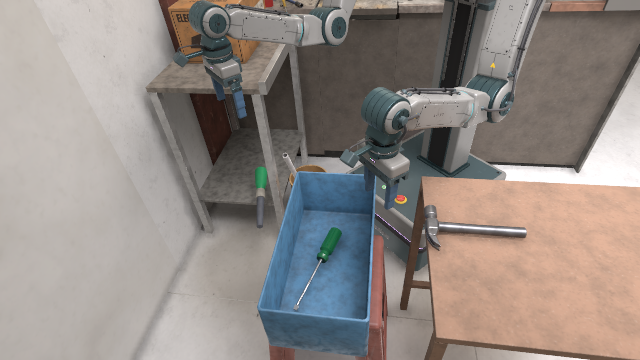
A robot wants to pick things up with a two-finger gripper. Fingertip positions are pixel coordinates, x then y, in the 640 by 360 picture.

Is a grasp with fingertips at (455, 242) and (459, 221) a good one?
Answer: Yes

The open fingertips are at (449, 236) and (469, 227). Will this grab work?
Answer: No

